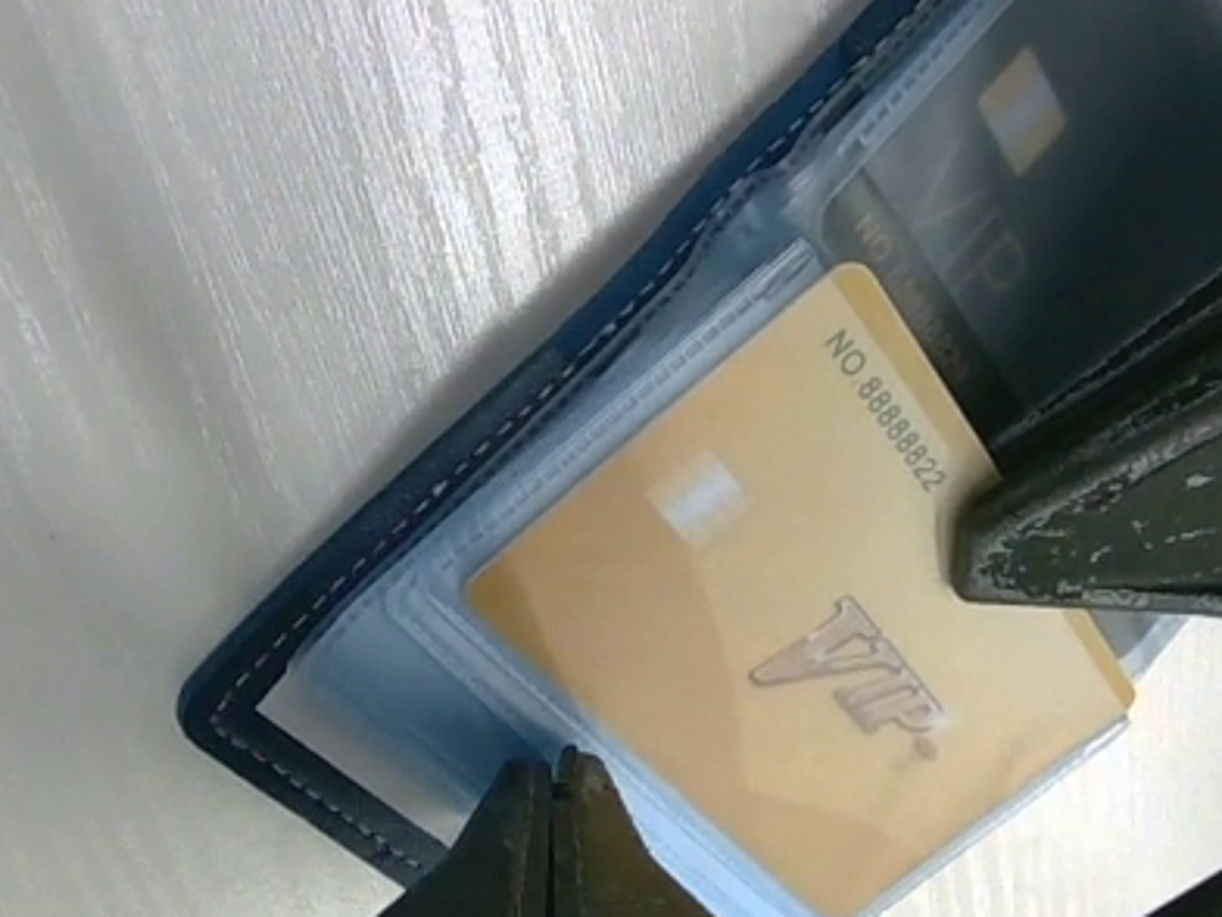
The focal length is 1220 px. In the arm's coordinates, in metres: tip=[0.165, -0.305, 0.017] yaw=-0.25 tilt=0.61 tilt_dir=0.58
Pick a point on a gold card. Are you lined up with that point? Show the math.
Gold card: at (734, 594)
Going straight down, the gripper lands at: (532, 760)
Gap right in the picture ≈ 0.020 m
Gap up in the picture ≈ 0.025 m
Picture right, in the arm's axes = (cos(yaw), sin(yaw)) = (cos(-0.25), sin(-0.25)) = (0.969, -0.247)
Picture up, in the arm's axes = (-sin(yaw), cos(yaw)) = (0.247, 0.969)
Move = gap right · picture right + gap up · picture up = 0.020 · (0.969, -0.247) + 0.025 · (0.247, 0.969) = (0.026, 0.019) m
New position = tip + move = (0.165, -0.305) + (0.026, 0.019) = (0.191, -0.286) m
Distance to move = √(0.026² + 0.019²) = 0.032 m
Lined up (within 0.02 m)? 0.032 ≥ 0.02, so no
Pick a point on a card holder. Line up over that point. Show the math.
Card holder: at (977, 42)
Going straight down, the gripper lands at: (532, 760)
Gap right in the picture ≈ 0.048 m
Gap up in the picture ≈ 0.082 m
Picture right, in the arm's axes = (cos(yaw), sin(yaw)) = (cos(-0.25), sin(-0.25)) = (0.969, -0.247)
Picture up, in the arm's axes = (-sin(yaw), cos(yaw)) = (0.247, 0.969)
Move = gap right · picture right + gap up · picture up = 0.048 · (0.969, -0.247) + 0.082 · (0.247, 0.969) = (0.067, 0.068) m
New position = tip + move = (0.165, -0.305) + (0.067, 0.068) = (0.232, -0.237) m
Distance to move = √(0.067² + 0.068²) = 0.095 m
Lined up to begin with (within 0.02 m)? 0.095 ≥ 0.02, so no
